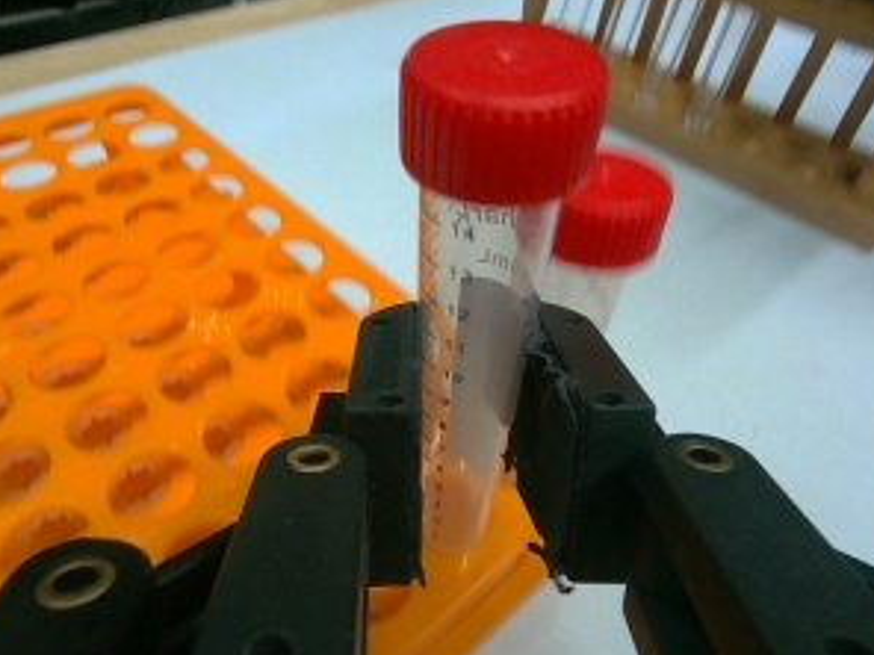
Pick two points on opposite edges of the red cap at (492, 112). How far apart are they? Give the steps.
True size ≈ 1.6 cm
Edge pixels: (403, 112), (603, 112)
Apparent size = 603 − 403 = 200 px
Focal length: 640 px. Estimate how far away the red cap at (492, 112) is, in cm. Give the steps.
Depth = focal length × true size ÷ apparent size = 640 × 1.6 ÷ 200 = 5.1 cm
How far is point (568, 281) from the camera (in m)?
0.09
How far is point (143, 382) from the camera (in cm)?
15.6
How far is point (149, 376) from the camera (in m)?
0.16
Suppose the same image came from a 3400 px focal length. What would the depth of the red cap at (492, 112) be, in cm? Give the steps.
Depth = focal length × true size ÷ apparent size = 3400 × 1.6 ÷ 200 = 27.2 cm
